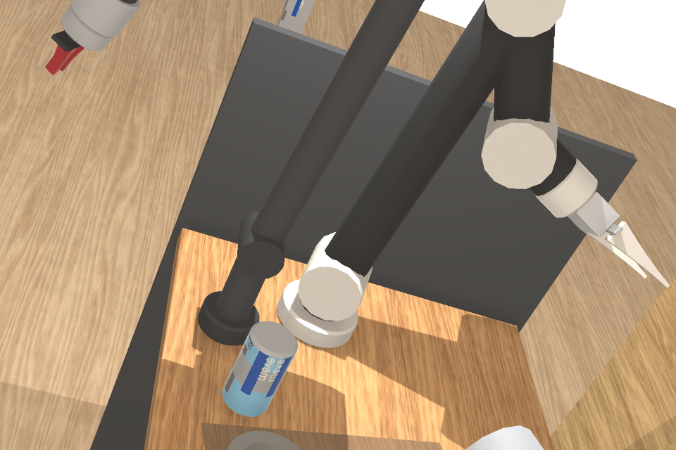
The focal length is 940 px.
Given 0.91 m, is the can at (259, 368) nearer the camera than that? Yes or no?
no
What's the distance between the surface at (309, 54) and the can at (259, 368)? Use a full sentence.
The surface at (309, 54) and the can at (259, 368) sit about 0.46 m from each other.
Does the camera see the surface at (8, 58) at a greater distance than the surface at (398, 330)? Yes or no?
yes
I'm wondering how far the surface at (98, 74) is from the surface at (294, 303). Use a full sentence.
distance from the surface at (294, 303) to the surface at (98, 74) is roughly 2.34 m
